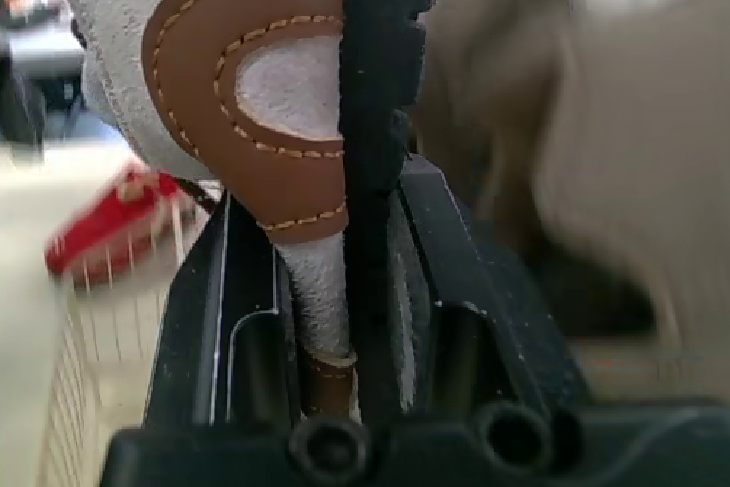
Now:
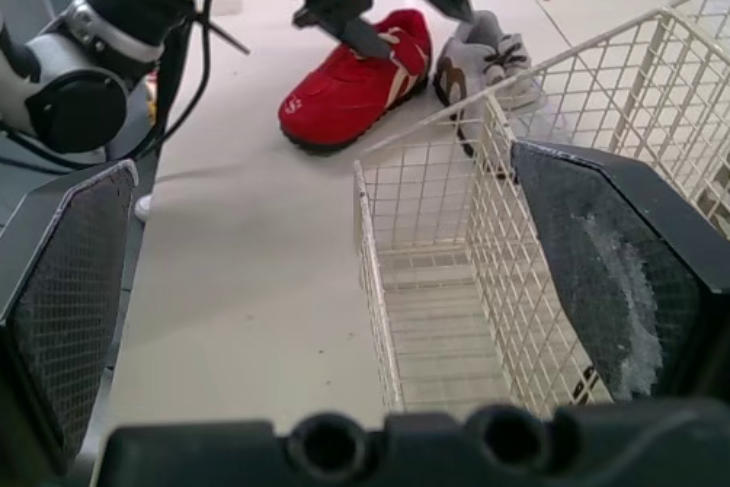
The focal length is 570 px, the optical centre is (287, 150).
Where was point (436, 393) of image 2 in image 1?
out of view
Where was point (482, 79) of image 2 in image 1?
hidden
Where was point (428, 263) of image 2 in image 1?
hidden
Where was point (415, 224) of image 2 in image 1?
hidden
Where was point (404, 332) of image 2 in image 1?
hidden
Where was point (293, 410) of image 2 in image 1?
out of view
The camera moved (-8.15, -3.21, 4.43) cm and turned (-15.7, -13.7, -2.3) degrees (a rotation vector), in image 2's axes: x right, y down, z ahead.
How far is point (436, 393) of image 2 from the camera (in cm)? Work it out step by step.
Same point in image 1: out of view, so can't triangulate
Depth by eye ~ 30.4 cm
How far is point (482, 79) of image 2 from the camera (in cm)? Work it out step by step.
Same point in image 1: hidden, so can't triangulate
Depth by eye ~ 44.0 cm
